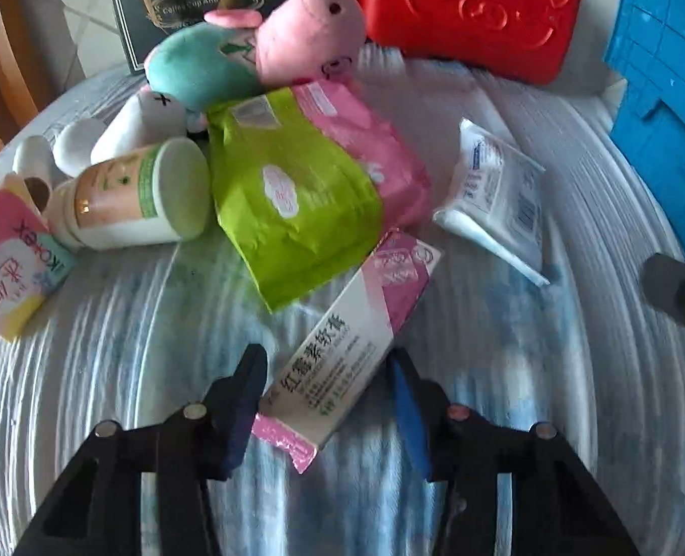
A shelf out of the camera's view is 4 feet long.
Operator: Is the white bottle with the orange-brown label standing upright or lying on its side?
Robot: Lying on its side
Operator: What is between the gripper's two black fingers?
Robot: A white and pink medicine box
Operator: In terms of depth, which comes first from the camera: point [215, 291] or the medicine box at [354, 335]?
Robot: the medicine box at [354, 335]
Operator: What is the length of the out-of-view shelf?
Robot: The shelf is 4 feet long.
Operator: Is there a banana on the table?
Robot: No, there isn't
